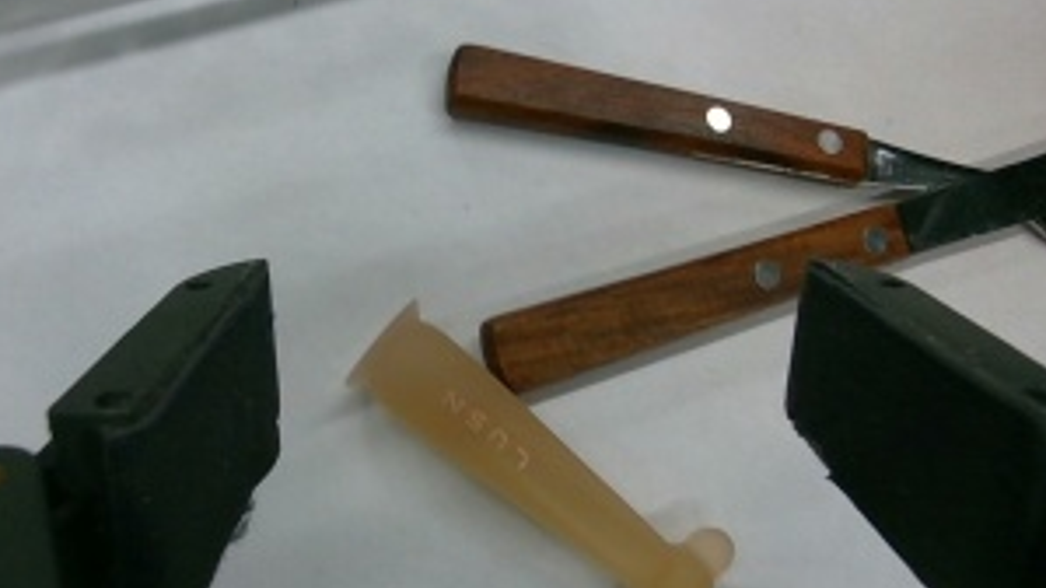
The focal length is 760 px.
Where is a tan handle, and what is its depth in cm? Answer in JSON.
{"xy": [516, 89], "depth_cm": 16.8}
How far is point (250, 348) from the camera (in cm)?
8.7
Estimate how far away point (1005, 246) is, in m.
0.182
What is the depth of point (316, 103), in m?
0.171
